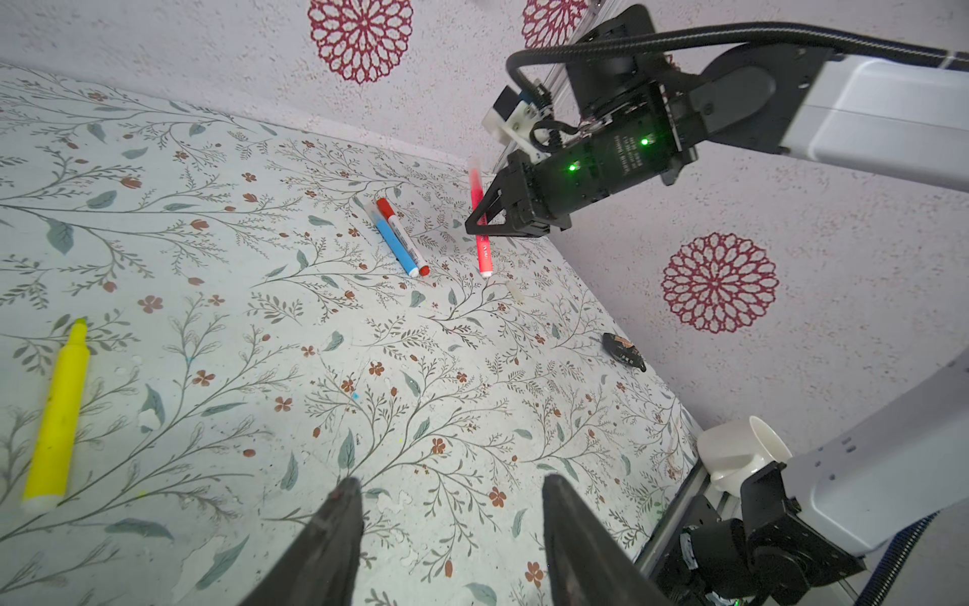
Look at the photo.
If the yellow pen at (58, 445) and the blue pen at (385, 230) got mixed up and traded places, where would the blue pen at (385, 230) sit relative to the yellow pen at (58, 445) afterward, right or left?
Left

To pass between the yellow pen at (58, 445) and the blue pen at (385, 230) without going around either, which side of the blue pen at (385, 230) should the fingers skim past, left or right?
Left

Would the yellow pen at (58, 445) need a longer hook than the blue pen at (385, 230) to pull it in to the camera?
No

